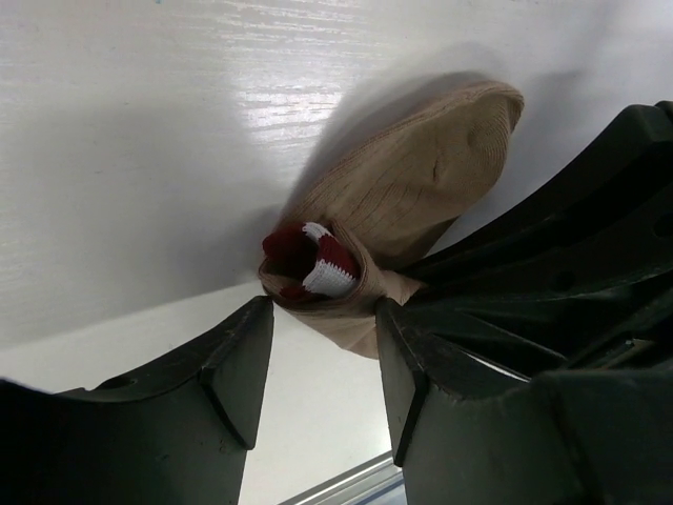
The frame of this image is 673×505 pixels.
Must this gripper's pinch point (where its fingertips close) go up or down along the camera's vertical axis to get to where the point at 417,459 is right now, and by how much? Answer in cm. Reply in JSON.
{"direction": "down", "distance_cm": 2.5}

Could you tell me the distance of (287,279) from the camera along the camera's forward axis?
15.2 cm

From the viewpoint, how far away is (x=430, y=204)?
0.174m

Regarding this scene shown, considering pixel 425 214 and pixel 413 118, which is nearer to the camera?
pixel 413 118

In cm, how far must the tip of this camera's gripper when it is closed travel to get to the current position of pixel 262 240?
3.2

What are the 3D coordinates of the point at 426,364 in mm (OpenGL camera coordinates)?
(18, -22, -84)

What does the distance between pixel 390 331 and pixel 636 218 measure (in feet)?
0.264

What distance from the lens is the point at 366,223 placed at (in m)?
0.164

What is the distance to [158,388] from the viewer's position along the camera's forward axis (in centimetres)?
6.8

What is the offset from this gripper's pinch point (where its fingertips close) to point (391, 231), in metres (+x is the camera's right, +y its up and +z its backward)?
(0.028, 0.027, -0.023)

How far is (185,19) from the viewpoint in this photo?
10.0cm

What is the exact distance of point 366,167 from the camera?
0.148m

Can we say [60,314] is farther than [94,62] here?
Yes

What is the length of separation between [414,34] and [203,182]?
0.270 feet

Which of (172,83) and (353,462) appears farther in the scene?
(353,462)

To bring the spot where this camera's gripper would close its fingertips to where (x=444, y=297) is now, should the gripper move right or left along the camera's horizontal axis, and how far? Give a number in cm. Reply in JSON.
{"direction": "right", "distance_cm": 4.7}

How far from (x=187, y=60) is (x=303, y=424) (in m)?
0.206

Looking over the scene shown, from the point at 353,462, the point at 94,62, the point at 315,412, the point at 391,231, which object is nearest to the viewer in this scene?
the point at 94,62

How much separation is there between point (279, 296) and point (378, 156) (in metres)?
0.062

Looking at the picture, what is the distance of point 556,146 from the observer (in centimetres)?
20.1

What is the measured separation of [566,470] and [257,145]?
0.382 feet

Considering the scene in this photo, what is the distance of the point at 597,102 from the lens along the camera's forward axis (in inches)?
7.73

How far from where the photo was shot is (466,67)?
14.8cm

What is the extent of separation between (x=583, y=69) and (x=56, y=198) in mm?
206

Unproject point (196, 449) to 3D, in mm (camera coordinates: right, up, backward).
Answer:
(-26, -35, -74)

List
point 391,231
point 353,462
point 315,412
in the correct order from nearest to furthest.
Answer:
point 391,231
point 315,412
point 353,462

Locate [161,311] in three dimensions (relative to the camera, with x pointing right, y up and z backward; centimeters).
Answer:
(-6.4, -1.9, -14.8)
